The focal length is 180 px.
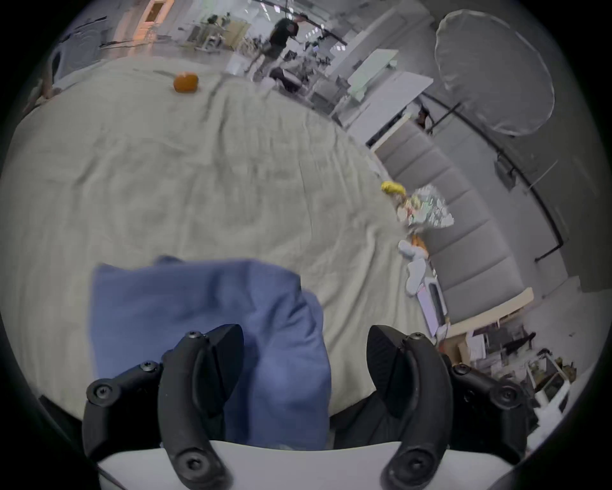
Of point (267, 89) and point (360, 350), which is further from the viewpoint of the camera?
point (267, 89)

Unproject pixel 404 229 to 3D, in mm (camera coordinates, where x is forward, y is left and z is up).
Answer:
(617, -370, 63)

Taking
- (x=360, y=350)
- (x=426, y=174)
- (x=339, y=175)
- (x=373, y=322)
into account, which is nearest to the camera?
(x=360, y=350)

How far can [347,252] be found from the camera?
0.34 meters

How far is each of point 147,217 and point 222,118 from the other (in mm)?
307

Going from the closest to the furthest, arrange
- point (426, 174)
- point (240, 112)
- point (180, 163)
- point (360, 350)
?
point (180, 163)
point (360, 350)
point (240, 112)
point (426, 174)

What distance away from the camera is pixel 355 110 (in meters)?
2.94

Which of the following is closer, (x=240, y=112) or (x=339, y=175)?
(x=240, y=112)

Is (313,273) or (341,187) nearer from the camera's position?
(313,273)

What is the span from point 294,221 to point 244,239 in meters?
0.10

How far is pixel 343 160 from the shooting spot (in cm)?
59.9

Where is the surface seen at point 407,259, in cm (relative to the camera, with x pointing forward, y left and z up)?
(52.6, -32.5, -4.3)

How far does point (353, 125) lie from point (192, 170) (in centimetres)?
358.8

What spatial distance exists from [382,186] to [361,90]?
134.22 inches

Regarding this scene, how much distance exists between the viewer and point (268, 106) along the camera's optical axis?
0.50 m

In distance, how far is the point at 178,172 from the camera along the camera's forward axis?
203 millimetres

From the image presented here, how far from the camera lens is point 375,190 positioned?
2.116ft

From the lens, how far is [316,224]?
1.080ft

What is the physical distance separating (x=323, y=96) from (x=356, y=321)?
5963 mm

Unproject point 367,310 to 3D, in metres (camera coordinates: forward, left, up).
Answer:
(0.302, -0.109, -0.116)

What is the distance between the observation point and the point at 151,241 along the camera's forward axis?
0.490 ft

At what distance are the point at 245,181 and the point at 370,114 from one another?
332.1cm

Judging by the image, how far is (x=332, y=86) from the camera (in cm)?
357.4
